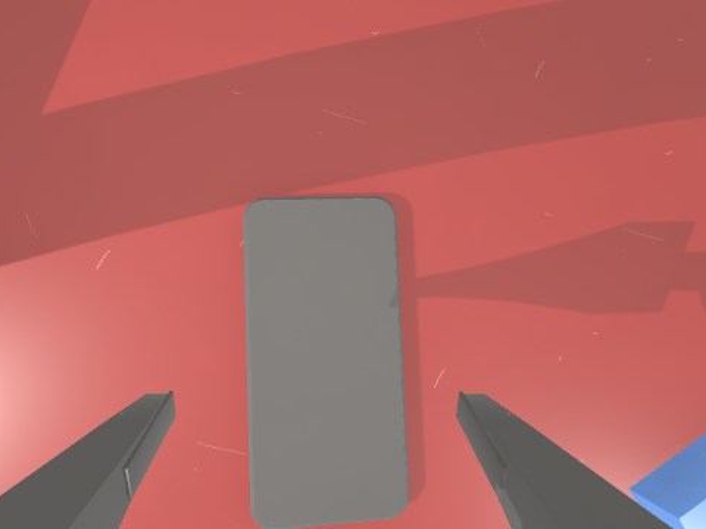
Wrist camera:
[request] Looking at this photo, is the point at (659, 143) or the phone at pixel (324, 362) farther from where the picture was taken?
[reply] The point at (659, 143)
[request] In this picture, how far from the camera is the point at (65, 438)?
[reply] Approximately 15.5 cm
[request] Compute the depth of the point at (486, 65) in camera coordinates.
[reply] Approximately 19.9 cm
